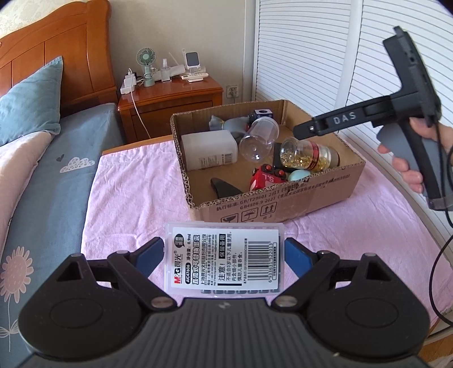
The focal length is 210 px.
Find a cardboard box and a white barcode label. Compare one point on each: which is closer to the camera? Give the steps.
Cardboard box: pixel (283, 207), depth ≈ 25.2 cm
White barcode label: pixel (225, 259), depth ≈ 13.6 cm
Comparison: 13.6 < 25.2
Closer: white barcode label
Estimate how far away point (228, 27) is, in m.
1.000
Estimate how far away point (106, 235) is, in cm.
26.9
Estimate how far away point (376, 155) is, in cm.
53.2
